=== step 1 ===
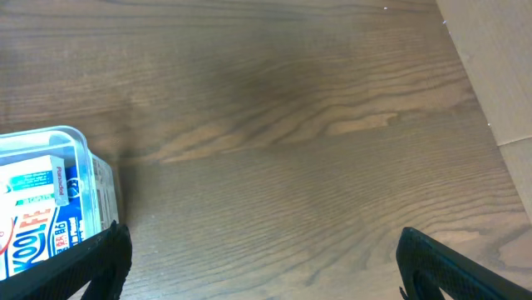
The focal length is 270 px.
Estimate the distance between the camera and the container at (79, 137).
About 242 mm
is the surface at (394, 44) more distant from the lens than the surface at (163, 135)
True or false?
True
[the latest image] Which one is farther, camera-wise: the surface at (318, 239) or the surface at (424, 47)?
The surface at (424, 47)
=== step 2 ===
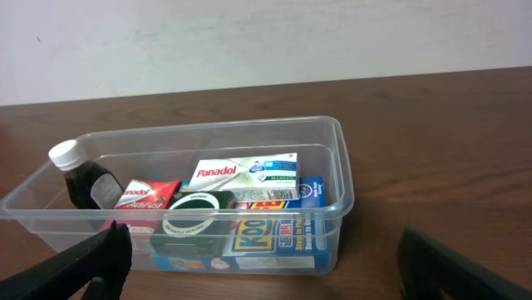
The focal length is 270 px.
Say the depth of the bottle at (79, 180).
About 295 mm
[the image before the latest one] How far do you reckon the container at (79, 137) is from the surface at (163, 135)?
About 111 mm
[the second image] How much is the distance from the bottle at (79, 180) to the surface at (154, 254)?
About 125 mm
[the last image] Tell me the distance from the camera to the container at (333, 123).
About 273 mm
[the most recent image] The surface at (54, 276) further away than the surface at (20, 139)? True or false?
False
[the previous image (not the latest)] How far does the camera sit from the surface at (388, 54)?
About 438 mm
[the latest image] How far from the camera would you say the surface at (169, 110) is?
About 591 mm
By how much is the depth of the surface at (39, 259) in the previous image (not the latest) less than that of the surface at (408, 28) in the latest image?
237 mm
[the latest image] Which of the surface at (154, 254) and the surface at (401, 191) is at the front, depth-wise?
The surface at (154, 254)
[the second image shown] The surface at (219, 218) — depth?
About 200 mm
